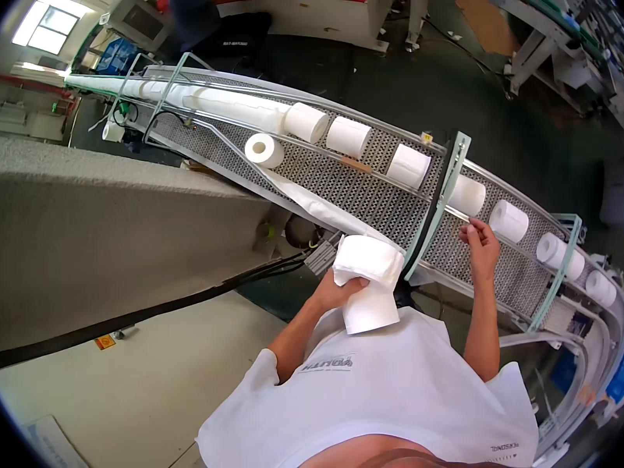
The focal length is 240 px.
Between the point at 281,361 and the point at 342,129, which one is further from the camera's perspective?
the point at 342,129

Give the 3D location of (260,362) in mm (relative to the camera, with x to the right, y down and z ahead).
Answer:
(-90, 224, 368)

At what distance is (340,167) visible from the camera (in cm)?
77.1

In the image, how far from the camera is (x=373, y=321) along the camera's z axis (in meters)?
0.398

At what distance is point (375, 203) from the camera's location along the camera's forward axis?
0.756 m

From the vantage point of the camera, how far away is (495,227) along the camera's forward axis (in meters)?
0.589

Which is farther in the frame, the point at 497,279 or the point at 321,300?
the point at 497,279

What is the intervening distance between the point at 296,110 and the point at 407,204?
469 millimetres

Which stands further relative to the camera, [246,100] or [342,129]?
[246,100]

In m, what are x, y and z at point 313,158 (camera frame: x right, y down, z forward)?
(0.006, -0.259, 0.791)

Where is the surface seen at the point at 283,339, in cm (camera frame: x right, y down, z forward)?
(-5.8, 20.8, 43.8)

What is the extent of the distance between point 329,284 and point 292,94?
27.82 inches

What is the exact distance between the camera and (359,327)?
0.406 meters

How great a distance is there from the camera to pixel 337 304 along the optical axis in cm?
42.0

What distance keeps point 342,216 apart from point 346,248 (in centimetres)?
33.8

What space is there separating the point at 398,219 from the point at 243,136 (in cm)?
66.5

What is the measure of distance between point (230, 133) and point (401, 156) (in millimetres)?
673

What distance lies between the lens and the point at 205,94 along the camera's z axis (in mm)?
783

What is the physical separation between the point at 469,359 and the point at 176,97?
53.01 inches

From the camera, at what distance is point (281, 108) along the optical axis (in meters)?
0.687

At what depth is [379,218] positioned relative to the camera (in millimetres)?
758

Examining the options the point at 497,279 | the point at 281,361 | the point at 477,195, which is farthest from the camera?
the point at 497,279

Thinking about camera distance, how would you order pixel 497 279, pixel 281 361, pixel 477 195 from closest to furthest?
pixel 281 361, pixel 477 195, pixel 497 279
